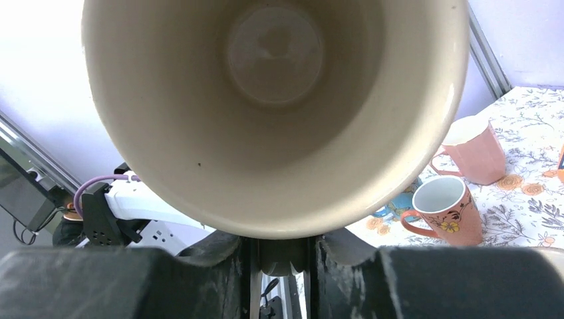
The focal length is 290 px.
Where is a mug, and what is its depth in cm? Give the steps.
Location: (445, 207)
Edges: (441, 176), (441, 238)
Span in the image = 238 - 176 = 62 px
Physical span: about 9.8 cm
Depth = focal length * physical span / span in the image = 290 * 9.8 / 62 = 45.8 cm
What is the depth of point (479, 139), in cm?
47.8
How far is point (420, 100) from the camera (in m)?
0.078
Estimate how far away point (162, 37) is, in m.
0.093
